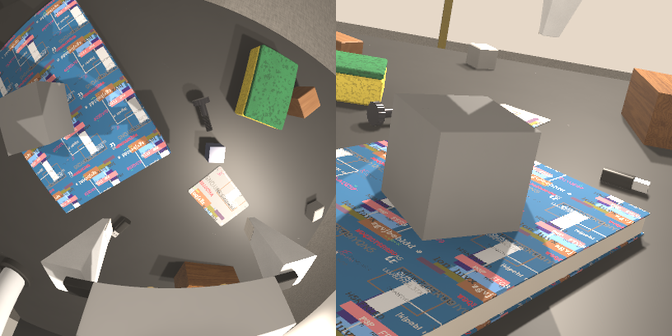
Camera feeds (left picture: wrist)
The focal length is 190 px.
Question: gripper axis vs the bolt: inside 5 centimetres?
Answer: no

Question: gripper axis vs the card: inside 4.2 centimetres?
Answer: no

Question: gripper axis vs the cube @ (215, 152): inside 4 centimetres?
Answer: no

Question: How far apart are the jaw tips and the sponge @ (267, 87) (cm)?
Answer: 17.0

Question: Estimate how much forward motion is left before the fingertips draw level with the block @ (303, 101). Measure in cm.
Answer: 8.0

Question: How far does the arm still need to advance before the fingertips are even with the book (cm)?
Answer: 8.7

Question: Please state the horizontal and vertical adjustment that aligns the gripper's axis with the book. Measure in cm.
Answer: 9.1 to the left and 9.1 up

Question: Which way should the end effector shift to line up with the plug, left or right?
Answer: left

